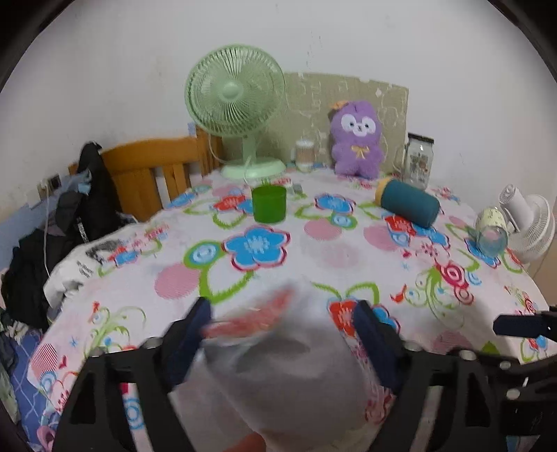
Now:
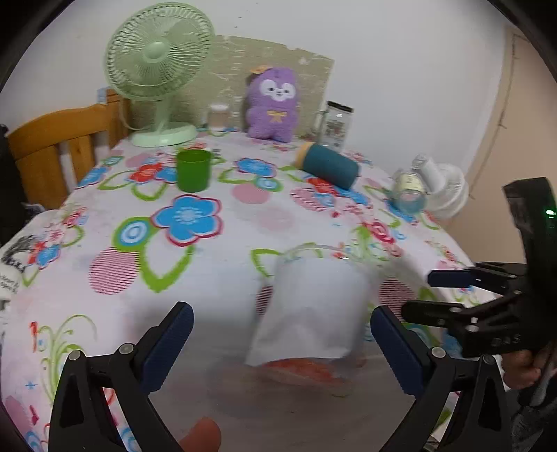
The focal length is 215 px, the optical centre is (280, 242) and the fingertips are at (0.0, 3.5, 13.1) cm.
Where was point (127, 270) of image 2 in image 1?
[189, 283]
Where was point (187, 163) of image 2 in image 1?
[262, 196]
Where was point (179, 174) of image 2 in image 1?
[254, 206]
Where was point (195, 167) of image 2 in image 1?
[271, 201]
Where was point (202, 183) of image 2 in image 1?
[277, 216]
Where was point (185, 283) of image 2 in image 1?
[235, 302]
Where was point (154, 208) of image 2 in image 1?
[227, 235]
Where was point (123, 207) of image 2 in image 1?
[201, 231]
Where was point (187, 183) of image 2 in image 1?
[261, 215]
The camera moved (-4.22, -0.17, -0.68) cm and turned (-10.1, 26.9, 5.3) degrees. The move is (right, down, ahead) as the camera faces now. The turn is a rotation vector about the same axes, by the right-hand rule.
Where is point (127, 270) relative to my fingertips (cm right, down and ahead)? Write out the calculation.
Match in image 1: (189, 283)
Lens distortion: too large to triangulate
Estimated depth: about 15.6 cm
Right of the camera: about -13.7 cm
Down from the camera: about 2.5 cm
From the fingertips = (right, down, depth) - fingertips = (-13.7, 2.5, 15.6) - (0.0, 3.5, 13.1) = (-13.7, -1.0, 2.5) cm
Is that point where the fingertips would close? no
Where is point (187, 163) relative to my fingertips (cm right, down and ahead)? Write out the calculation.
Match in image 1: (262, 196)
Lens distortion: too large to triangulate
Estimated depth: about 23.4 cm
Right of the camera: about -11.4 cm
Down from the camera: about -9.8 cm
From the fingertips = (right, down, depth) - fingertips = (-11.4, -9.8, 23.4) - (0.0, 3.5, 13.1) = (-11.4, -13.3, 10.3) cm
Is that point where the fingertips would close? no
